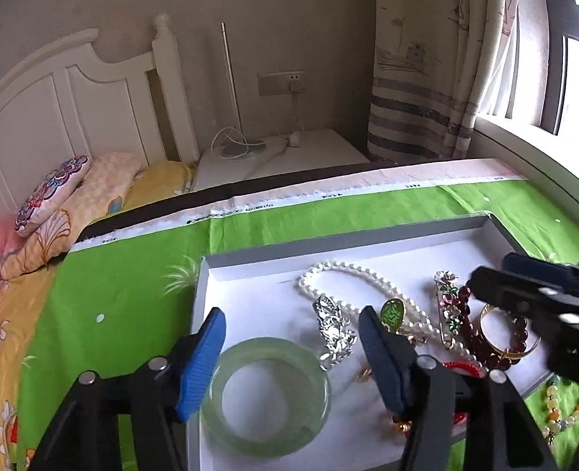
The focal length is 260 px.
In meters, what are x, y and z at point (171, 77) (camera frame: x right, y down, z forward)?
(-0.415, -0.559, 0.732)

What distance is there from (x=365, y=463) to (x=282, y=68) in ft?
3.298

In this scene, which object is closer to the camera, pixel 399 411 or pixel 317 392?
pixel 399 411

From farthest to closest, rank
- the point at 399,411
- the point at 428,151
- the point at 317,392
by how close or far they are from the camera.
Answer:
the point at 428,151
the point at 317,392
the point at 399,411

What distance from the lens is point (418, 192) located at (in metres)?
0.323

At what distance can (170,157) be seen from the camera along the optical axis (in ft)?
3.035

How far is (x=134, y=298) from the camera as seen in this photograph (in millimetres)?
225

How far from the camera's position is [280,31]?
702 mm

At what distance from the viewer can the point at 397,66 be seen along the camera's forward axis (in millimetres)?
605

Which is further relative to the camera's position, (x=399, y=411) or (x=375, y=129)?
(x=375, y=129)

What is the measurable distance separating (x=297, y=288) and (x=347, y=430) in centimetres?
12.2

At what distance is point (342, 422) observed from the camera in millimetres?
131

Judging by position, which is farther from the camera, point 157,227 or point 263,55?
point 263,55

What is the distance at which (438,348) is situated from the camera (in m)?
0.158

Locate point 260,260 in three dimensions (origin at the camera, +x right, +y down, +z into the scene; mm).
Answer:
(-25, 21, 225)

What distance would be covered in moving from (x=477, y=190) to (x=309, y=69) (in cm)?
73.9

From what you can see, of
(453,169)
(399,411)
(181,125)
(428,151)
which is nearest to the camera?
(399,411)

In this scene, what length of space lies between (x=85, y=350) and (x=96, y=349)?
17 mm

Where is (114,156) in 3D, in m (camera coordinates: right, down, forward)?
(-0.664, -0.308, 0.799)

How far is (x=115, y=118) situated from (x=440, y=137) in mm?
1105

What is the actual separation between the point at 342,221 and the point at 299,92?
0.762 meters

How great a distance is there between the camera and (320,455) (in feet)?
0.379

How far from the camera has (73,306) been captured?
21.7 centimetres
